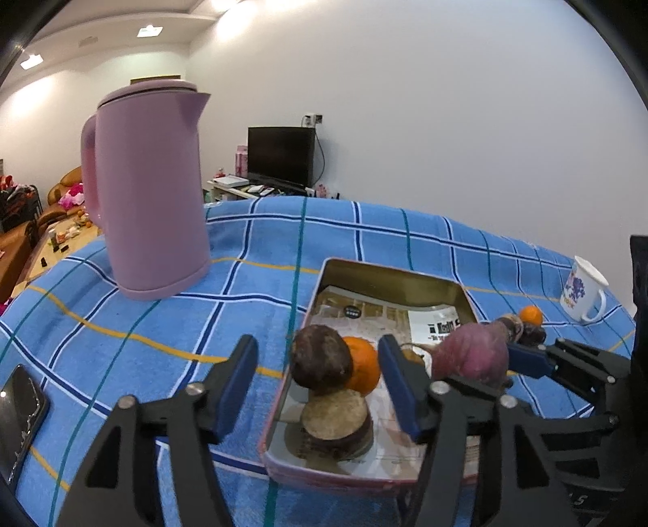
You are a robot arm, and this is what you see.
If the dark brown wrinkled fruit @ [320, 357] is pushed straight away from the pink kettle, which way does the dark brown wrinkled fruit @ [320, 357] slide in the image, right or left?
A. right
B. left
A
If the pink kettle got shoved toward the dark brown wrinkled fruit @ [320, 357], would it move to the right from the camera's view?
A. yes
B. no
A
